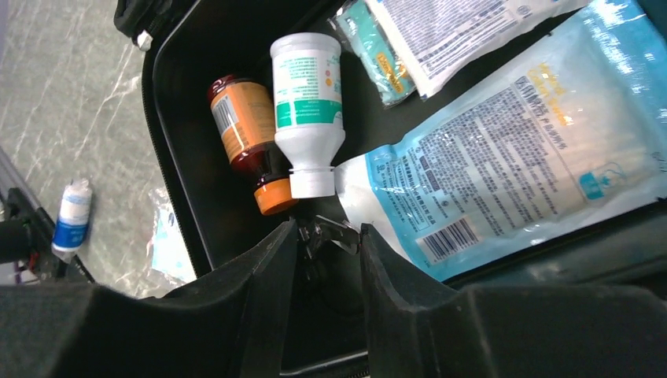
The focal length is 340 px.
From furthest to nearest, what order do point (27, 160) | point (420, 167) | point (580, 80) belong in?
1. point (27, 160)
2. point (420, 167)
3. point (580, 80)

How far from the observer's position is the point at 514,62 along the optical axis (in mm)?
174

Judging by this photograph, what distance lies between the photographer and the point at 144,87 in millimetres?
222

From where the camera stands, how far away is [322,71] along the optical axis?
0.205 m

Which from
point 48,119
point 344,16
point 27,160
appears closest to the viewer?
point 344,16

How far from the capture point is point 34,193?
530 millimetres

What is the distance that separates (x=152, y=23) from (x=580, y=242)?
0.269 meters

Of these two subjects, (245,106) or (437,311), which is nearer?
(437,311)

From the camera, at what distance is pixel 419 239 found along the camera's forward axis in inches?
7.90

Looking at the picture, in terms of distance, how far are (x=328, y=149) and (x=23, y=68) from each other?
60.8 centimetres

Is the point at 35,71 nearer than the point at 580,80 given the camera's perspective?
No

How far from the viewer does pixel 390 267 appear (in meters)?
0.093

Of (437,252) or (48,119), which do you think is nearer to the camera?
(437,252)

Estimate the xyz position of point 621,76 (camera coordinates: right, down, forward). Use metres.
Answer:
(0.126, -0.049, 0.150)

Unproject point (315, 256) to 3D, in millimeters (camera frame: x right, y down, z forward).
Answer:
(-17, 49, 245)

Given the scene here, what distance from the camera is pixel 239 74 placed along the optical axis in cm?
24.1

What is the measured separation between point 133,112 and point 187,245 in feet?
0.846

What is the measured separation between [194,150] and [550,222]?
0.217 meters

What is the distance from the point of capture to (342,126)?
0.218 metres

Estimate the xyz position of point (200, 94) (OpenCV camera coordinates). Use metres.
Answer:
(-0.102, -0.067, 0.248)

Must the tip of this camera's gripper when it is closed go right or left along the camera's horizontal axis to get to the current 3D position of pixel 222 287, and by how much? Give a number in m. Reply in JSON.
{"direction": "left", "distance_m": 0.021}

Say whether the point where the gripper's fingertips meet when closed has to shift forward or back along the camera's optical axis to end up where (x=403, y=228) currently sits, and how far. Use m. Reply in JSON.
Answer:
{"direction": "forward", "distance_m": 0.055}

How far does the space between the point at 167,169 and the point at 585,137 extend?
0.230 metres

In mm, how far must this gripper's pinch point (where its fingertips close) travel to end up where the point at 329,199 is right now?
94

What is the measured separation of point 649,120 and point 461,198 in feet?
0.281

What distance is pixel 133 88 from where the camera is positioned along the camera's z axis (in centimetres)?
38.1

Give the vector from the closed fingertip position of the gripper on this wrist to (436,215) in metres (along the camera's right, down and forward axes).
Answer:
(0.060, -0.003, 0.042)
